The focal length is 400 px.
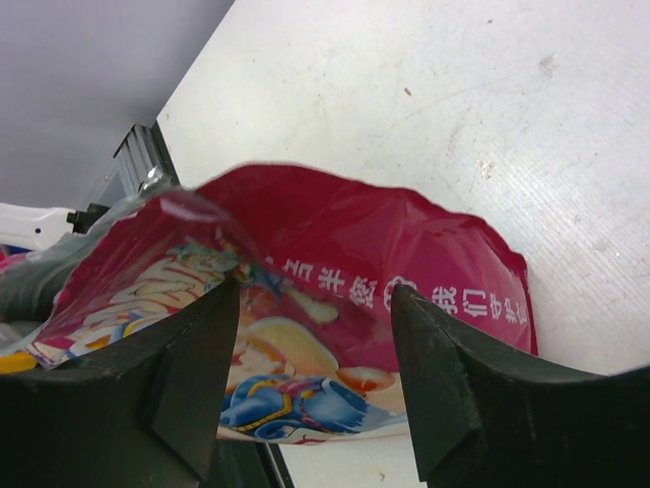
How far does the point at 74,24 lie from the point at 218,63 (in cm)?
22.8

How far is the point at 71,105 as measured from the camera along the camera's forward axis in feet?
2.326

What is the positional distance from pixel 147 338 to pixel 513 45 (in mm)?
396

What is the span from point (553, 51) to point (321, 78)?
26.0 cm

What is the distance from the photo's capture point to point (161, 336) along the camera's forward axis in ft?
0.299

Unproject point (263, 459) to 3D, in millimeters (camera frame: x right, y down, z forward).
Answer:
(-68, 247, 454)

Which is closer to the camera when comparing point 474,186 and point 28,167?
point 474,186

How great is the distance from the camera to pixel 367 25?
0.468 m

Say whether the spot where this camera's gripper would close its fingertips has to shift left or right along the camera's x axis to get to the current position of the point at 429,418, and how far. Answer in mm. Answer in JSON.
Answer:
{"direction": "right", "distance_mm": 30}

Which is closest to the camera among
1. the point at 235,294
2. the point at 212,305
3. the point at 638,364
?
the point at 212,305

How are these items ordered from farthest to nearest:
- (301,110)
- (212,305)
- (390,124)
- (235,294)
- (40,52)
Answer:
1. (40,52)
2. (301,110)
3. (390,124)
4. (235,294)
5. (212,305)

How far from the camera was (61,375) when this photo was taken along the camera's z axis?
6.1cm

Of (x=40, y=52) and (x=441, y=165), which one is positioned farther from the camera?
(x=40, y=52)

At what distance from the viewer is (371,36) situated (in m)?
0.461

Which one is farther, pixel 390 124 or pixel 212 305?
pixel 390 124

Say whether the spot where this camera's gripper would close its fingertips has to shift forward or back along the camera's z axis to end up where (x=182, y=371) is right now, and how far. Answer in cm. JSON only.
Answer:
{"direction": "back", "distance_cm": 6.0}

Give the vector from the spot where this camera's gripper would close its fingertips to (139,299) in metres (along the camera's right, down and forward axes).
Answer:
(-0.069, 0.003, 0.007)

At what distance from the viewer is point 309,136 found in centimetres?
49.6

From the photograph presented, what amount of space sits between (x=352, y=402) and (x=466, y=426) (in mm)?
142

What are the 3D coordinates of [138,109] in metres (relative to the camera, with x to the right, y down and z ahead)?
(-0.358, -0.259, 0.771)

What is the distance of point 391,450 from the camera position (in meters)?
0.363

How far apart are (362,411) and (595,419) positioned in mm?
182

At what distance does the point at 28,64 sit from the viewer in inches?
24.96

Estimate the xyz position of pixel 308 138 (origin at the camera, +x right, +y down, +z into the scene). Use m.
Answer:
(-0.018, -0.129, 0.496)

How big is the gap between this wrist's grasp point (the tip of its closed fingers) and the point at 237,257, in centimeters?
3.3

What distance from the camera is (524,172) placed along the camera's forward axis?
334 mm

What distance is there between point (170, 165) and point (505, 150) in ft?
1.810
